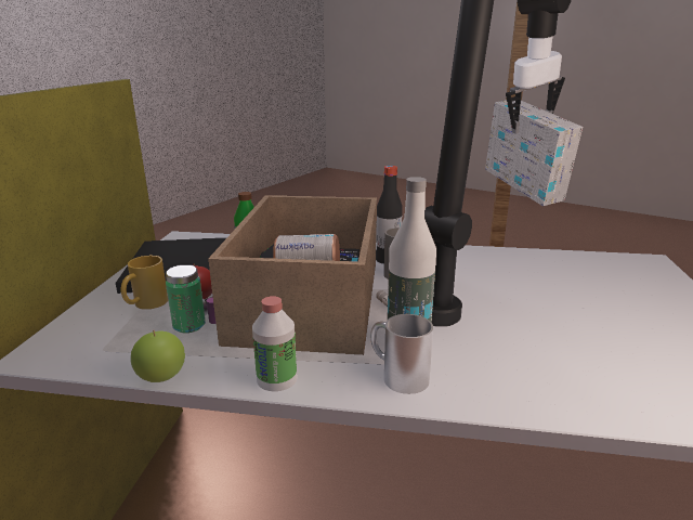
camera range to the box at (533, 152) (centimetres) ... 107
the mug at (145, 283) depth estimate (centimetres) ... 102
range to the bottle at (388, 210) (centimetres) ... 119
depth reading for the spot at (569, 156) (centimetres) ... 104
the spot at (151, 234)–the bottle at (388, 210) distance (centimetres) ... 72
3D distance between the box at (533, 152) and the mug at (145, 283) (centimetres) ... 83
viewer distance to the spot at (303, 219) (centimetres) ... 119
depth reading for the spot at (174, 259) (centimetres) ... 121
